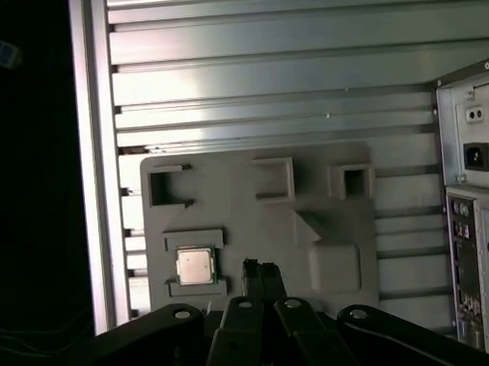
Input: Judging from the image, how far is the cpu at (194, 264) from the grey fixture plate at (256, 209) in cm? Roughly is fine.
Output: about 8cm
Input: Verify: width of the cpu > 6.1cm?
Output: no
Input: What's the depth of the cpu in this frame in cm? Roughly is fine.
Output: about 35cm
